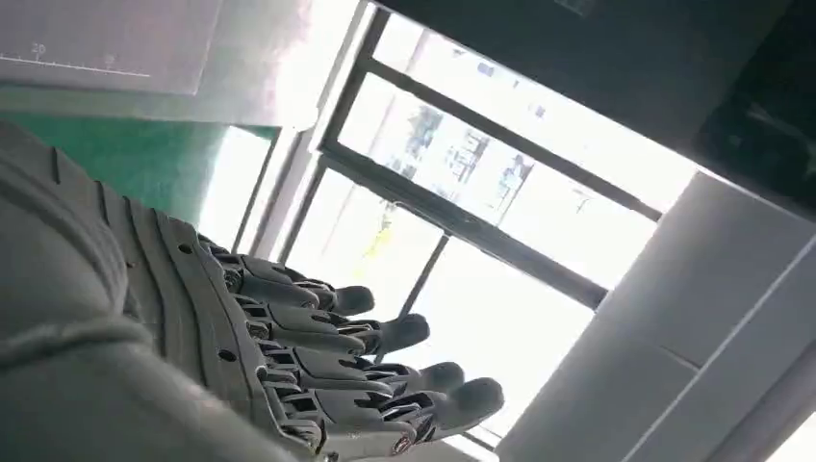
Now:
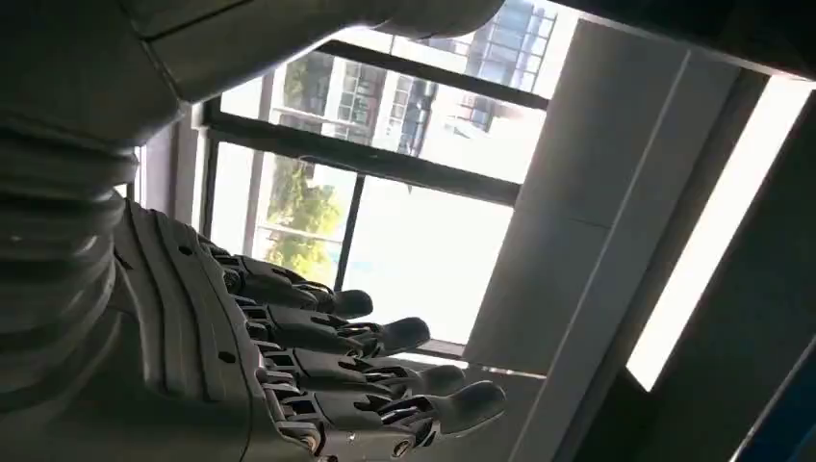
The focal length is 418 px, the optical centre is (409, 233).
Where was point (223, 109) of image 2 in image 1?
[340, 140]
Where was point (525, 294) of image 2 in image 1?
[583, 406]
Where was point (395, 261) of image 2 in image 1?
[456, 327]
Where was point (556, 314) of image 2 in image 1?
[613, 440]
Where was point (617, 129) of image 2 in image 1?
[734, 263]
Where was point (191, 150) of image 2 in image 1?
[300, 168]
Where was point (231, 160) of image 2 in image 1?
[331, 186]
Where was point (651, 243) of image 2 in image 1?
[748, 400]
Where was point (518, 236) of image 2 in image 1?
[592, 342]
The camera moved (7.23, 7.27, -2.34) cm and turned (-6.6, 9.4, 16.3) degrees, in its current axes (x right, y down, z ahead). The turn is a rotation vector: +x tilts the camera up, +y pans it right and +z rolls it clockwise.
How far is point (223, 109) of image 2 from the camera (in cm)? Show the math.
In image 1: (340, 140)
Lens distortion: small
With the camera's turn undone = (340, 140) rotated by (6.6, -9.4, -16.3) degrees = (232, 118)
Shift in x = 232 − 223 = 9 px, too small to triangulate
Estimated depth ≈ 281.2 cm
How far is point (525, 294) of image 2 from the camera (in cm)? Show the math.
In image 1: (583, 406)
Lens distortion: small
With the camera's turn undone = (583, 406) rotated by (6.6, -9.4, -16.3) degrees = (534, 303)
Shift in x = 534 − 525 = 9 px, too small to triangulate
Estimated depth ≈ 310.3 cm
